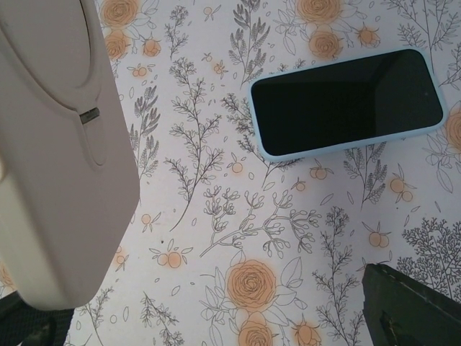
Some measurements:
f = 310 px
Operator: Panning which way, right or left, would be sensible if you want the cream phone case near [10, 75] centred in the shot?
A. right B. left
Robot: B
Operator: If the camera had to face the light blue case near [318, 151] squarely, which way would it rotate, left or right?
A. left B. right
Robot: B
